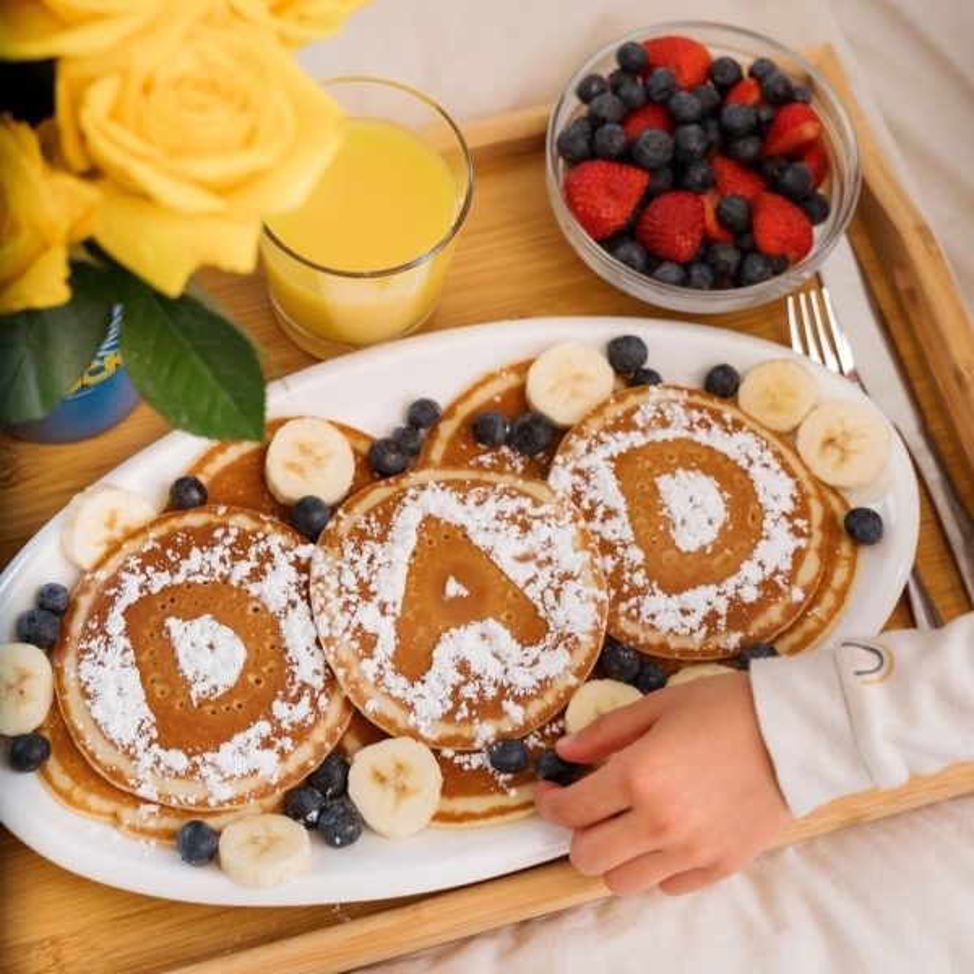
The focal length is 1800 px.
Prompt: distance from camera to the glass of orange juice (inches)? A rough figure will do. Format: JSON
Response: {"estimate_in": 27}

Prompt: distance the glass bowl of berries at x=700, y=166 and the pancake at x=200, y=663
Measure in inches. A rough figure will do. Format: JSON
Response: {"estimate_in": 11}

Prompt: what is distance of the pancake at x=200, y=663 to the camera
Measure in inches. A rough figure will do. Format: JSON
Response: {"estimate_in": 25}

